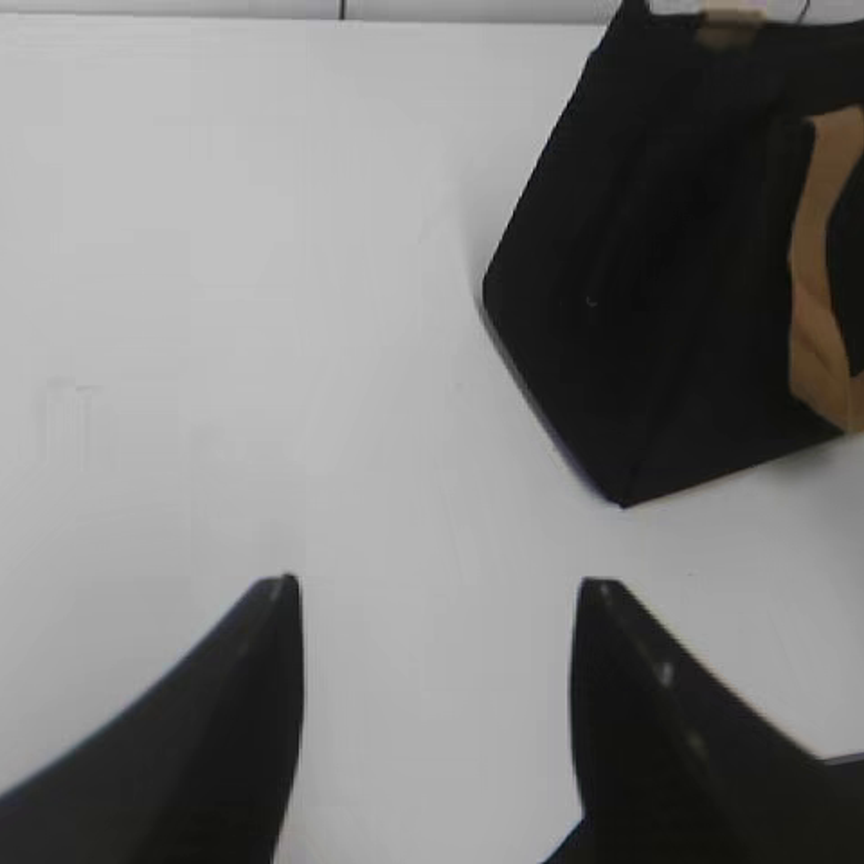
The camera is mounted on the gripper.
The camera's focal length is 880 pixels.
- In the photo, does the bag at (692, 269) appear to the left of the hand?
[A] No [B] Yes
- [A] No
- how far till the fingertips are even with the bag at (692, 269)
[A] 11.9 inches [B] 8.0 inches
- [B] 8.0 inches
